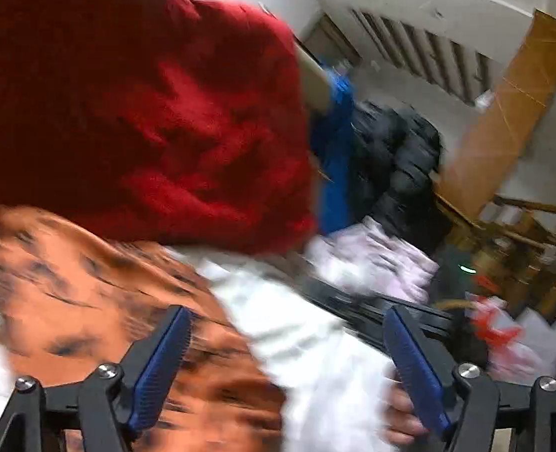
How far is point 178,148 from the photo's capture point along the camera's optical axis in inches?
17.93

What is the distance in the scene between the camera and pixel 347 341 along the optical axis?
18.66 inches

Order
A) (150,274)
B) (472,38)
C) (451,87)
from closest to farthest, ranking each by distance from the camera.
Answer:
(150,274) < (472,38) < (451,87)

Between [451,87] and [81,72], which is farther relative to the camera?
[451,87]

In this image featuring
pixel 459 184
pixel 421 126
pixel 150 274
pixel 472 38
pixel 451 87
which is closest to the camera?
pixel 150 274

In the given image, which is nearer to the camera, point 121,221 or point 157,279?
point 157,279

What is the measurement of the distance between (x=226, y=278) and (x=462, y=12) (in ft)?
10.834

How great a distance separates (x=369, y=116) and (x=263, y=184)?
2.112 ft

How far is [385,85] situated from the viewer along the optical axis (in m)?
4.561

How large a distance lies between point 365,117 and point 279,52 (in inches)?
20.28

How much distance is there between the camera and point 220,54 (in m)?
0.526

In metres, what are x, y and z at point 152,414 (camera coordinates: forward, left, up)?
(0.073, 0.037, -0.055)

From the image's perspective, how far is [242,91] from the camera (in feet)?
1.796

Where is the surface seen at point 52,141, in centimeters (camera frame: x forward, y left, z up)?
(28.5, 27.1, 10.2)

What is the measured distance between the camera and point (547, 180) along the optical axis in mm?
2800

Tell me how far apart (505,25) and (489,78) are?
1.108 meters

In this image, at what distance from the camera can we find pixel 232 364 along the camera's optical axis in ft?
0.826

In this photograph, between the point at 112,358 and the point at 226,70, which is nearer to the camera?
the point at 112,358

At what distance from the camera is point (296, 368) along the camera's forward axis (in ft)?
1.244

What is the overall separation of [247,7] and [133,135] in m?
0.405

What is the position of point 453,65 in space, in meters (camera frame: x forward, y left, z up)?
(3.125, -2.269, 2.098)

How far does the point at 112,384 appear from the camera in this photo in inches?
2.64

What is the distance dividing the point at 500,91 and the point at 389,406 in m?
2.000
